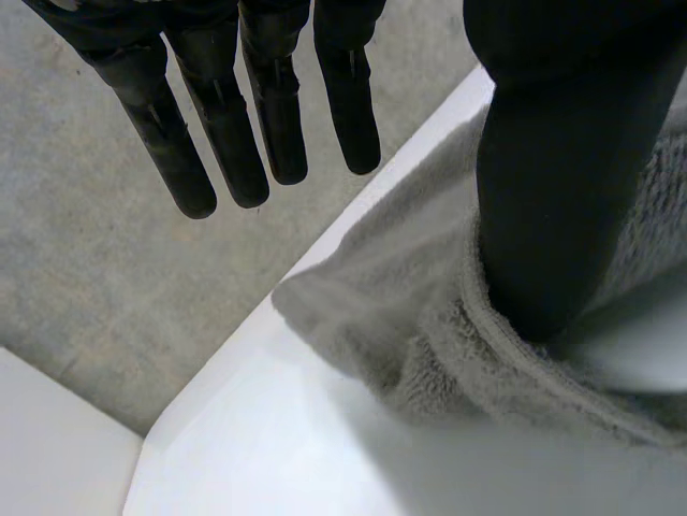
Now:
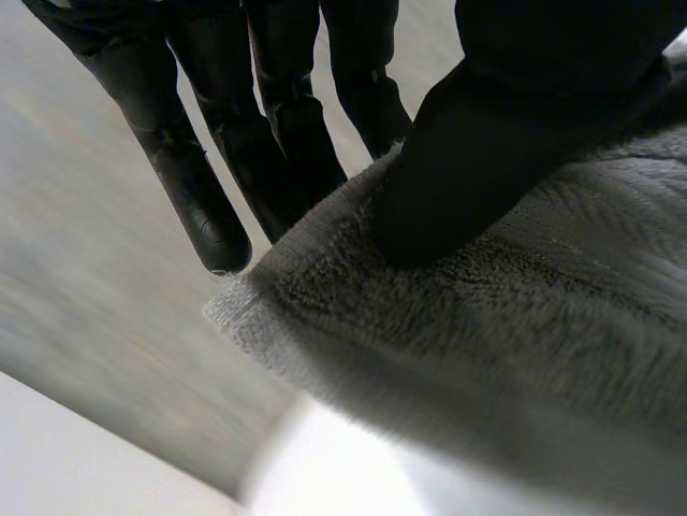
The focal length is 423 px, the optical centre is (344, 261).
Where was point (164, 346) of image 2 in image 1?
[80, 281]
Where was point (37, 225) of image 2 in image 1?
out of view
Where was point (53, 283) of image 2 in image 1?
out of view
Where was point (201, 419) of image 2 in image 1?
[111, 355]
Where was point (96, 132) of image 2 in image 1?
[24, 66]
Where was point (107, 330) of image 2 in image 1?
[23, 259]
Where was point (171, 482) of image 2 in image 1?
[72, 408]
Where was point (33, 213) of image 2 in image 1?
out of view
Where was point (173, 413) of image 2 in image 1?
[84, 346]
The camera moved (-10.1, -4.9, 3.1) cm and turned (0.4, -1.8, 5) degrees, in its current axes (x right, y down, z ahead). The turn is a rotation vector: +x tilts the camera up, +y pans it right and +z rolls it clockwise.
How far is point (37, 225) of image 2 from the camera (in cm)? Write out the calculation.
Same point in image 1: out of view, so can't triangulate
Depth by eye ~ 48.3 cm
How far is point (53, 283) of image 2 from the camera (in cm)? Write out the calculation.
Same point in image 1: out of view, so can't triangulate
Depth by eye ~ 49.3 cm
